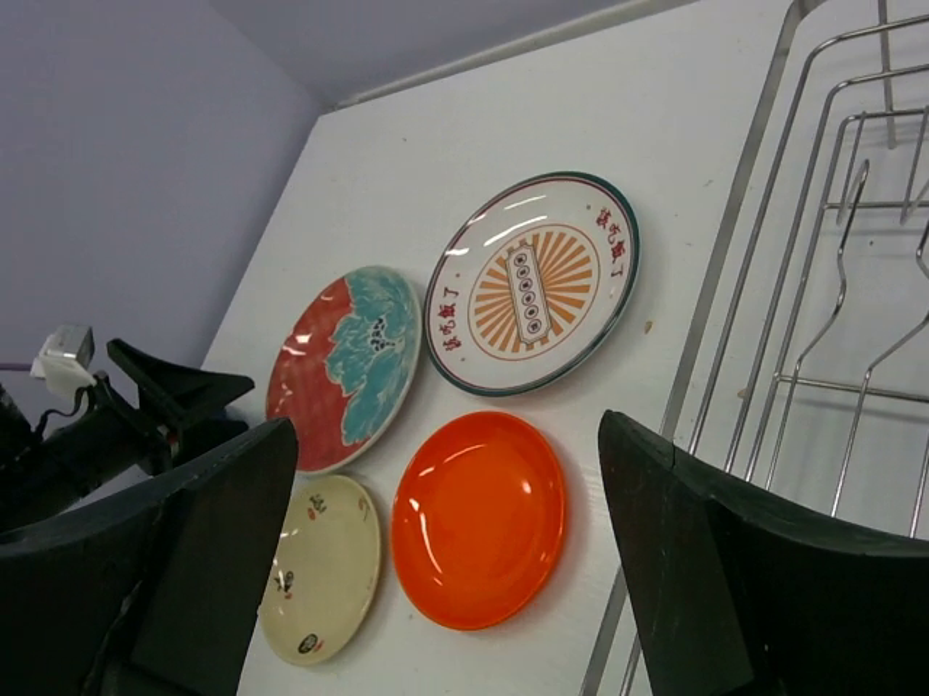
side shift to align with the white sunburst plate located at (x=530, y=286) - right 5.8 centimeters
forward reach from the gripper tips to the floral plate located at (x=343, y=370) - 27.4 centimeters
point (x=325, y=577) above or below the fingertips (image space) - below
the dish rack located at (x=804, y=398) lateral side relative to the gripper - right
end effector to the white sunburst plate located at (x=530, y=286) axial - 26.3 centimeters
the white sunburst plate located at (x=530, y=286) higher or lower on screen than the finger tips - higher
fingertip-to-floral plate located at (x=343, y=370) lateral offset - left 11.7 centimeters
